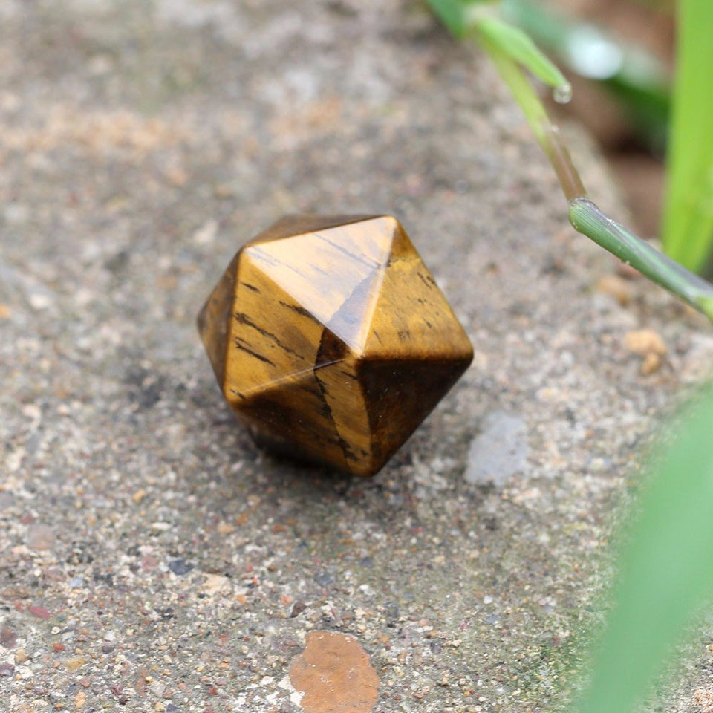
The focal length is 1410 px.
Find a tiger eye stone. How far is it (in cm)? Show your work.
Position in the image: (332, 338)
Endpoints: (241, 251), (419, 422)
Size in the image = sqrt((419 - 241)^2 + (422 - 251)^2) = 247 px
Physical size ≈ 1.8 cm
Distance = focal length * physical size / size in the image = 1410 * 1.8 / 247 = 10.3 cm
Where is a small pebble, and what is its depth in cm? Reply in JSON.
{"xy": [497, 450], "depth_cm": 11.7}
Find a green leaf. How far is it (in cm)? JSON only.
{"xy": [522, 50], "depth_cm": 11.9}
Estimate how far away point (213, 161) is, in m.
0.139
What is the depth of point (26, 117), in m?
0.141
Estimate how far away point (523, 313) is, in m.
0.127
